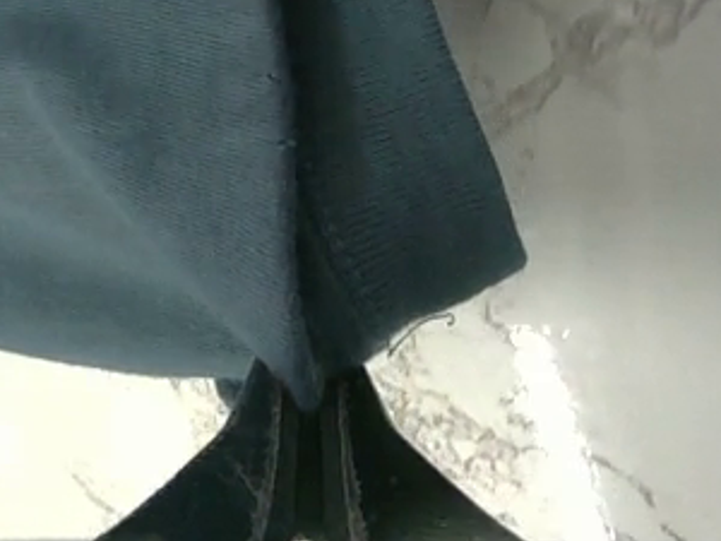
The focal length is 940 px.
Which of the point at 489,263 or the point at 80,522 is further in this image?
the point at 80,522

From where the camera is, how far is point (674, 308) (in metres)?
0.161

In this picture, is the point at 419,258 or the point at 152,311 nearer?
the point at 419,258

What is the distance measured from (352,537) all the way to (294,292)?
0.062m

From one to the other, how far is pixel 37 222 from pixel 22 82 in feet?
0.108

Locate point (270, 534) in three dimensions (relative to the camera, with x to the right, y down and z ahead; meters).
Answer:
(-0.008, 0.022, 0.080)

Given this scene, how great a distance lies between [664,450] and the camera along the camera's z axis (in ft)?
0.595

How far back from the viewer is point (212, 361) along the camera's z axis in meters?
0.188

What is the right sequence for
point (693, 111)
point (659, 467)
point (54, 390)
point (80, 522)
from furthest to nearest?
point (80, 522) → point (54, 390) → point (659, 467) → point (693, 111)

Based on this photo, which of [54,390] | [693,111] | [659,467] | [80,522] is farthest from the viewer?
[80,522]

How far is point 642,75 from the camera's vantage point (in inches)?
5.44

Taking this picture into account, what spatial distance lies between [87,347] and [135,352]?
0.012 meters

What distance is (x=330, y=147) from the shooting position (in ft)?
0.456

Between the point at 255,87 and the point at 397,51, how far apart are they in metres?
0.022

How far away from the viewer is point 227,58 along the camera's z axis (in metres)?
0.142

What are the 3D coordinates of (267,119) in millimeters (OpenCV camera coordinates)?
(-14, -23, 140)

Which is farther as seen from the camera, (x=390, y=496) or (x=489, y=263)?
(x=489, y=263)

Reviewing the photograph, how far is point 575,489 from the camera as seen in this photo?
19.6cm

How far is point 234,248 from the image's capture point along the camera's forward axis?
0.145 meters

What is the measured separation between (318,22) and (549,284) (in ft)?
0.206

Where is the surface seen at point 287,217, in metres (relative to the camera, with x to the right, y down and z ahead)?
(-0.011, -0.008, 0.138)

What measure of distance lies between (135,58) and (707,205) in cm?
9.4

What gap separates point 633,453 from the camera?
185 millimetres
